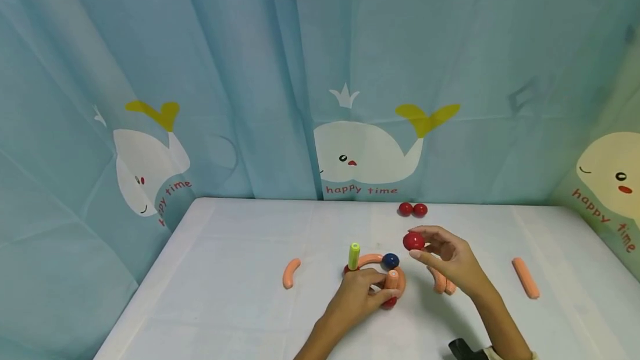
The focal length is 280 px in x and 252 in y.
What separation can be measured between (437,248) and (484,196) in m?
0.32

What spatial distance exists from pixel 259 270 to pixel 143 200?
0.30 metres

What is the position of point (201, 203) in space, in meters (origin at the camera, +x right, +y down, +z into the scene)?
(-0.324, 0.072, 0.765)

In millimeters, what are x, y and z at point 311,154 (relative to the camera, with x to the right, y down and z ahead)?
(-19, -66, 637)

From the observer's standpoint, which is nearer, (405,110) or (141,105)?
(405,110)

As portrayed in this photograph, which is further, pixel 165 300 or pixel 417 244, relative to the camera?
pixel 165 300

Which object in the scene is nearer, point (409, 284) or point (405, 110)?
point (405, 110)

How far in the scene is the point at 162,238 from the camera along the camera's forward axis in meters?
0.67

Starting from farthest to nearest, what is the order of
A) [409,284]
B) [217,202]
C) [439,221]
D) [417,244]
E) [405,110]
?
[217,202] → [439,221] → [409,284] → [405,110] → [417,244]

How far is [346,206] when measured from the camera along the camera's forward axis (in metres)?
0.74

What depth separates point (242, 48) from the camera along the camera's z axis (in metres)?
0.47

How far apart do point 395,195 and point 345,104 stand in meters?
0.34

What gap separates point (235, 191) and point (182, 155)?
0.17 metres

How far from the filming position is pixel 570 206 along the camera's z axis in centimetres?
69.4

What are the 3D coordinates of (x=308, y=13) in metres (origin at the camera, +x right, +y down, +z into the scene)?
(-0.017, -0.269, 0.395)

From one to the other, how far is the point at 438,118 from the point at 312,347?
480 mm

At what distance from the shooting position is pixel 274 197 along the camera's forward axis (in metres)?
0.77

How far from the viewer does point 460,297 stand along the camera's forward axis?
0.53 m

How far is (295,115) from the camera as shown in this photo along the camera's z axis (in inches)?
22.41

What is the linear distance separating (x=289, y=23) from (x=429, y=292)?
0.60m

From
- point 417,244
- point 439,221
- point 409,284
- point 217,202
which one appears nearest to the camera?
point 417,244

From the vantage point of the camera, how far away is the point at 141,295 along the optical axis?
567 mm

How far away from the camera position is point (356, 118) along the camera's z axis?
0.52m
